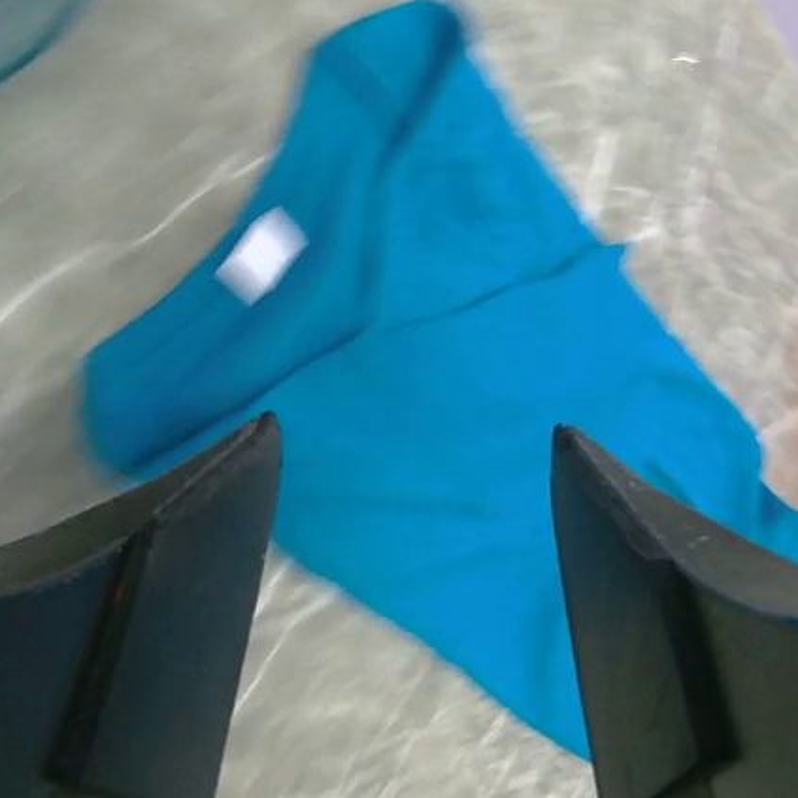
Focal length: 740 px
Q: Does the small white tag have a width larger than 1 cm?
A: Yep.
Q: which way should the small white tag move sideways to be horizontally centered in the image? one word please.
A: Right.
